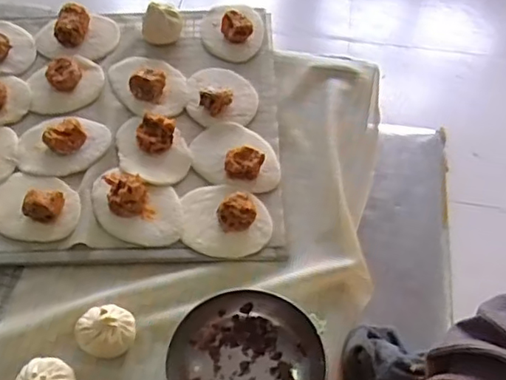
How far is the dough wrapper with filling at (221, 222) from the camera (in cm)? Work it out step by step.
Edges: (181, 222), (273, 222)
True size ≈ 10.2 cm
Size in the image = 273 - 181 = 92 px
Focal length ≈ 580 px
Depth = focal length × true size / size in the image = 580 × 10.2 / 92 = 64.3 cm
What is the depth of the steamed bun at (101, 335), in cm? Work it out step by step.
Edges: (74, 332), (136, 332)
True size ≈ 6.3 cm
Size in the image = 136 - 74 = 62 px
Depth = focal length × true size / size in the image = 580 × 6.3 / 62 = 58.9 cm
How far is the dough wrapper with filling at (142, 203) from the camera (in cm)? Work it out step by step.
Edges: (92, 208), (181, 208)
True size ≈ 10.0 cm
Size in the image = 181 - 92 = 89 px
Depth = focal length × true size / size in the image = 580 × 10.0 / 89 = 65.2 cm
